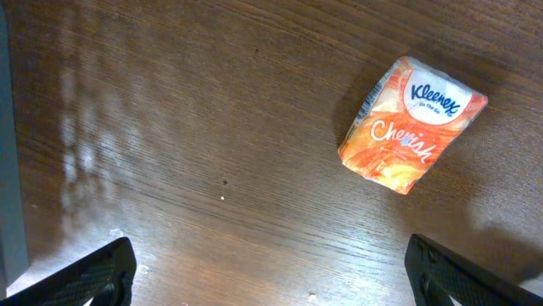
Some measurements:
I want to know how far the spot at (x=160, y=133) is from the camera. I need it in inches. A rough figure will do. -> Looks like 9 in.
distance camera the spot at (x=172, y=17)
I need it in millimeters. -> Estimated at 180 mm.
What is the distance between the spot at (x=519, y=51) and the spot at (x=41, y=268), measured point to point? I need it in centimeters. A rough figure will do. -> They're about 48 cm apart.
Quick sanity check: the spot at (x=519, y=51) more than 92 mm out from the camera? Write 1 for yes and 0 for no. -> 1
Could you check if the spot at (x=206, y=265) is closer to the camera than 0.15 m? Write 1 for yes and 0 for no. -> 0
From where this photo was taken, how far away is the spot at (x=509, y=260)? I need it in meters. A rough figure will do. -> Maybe 0.23 m.
